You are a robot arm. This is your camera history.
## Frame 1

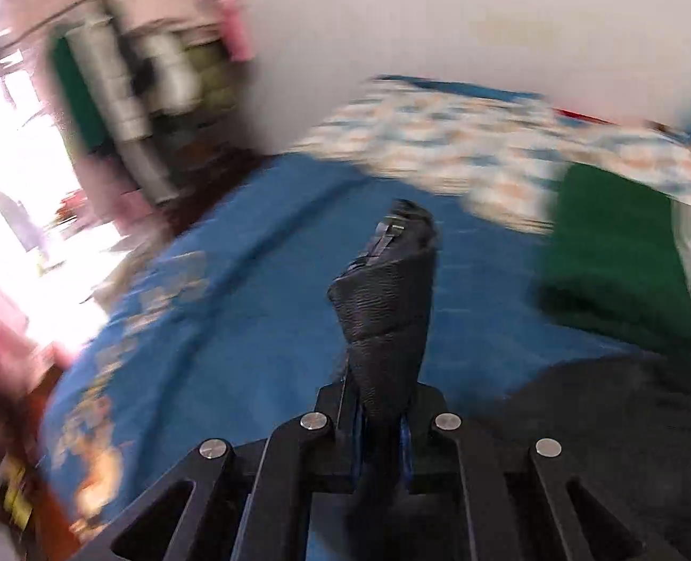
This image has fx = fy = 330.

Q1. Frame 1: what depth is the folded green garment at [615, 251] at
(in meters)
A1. The depth is 0.277 metres.

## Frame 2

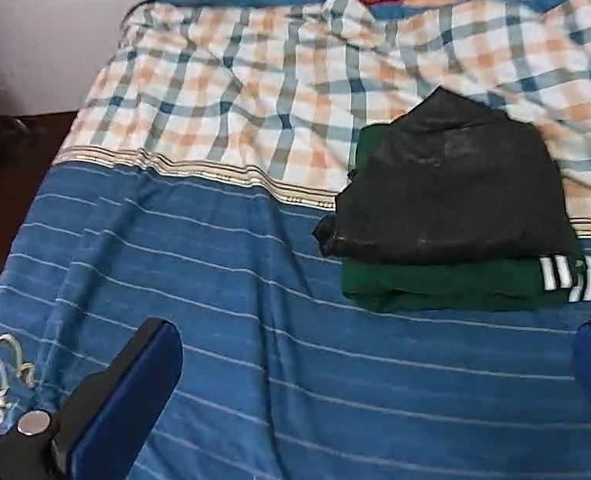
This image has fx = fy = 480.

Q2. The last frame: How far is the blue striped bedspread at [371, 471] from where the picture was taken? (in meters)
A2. The depth is 0.484 metres.

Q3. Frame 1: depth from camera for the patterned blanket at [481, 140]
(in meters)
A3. Close to 0.588 metres.

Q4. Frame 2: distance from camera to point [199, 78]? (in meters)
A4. About 0.854 metres from the camera.

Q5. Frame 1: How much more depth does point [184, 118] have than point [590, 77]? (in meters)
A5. Roughly 0.614 metres farther from the camera.

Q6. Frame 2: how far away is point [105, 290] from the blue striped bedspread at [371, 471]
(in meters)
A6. They're about 0.427 metres apart.

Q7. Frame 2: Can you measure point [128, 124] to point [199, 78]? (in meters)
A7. The distance is about 0.161 metres.

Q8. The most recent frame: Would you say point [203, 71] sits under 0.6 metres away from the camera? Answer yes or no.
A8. No

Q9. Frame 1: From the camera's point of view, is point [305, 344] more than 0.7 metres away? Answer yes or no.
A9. No

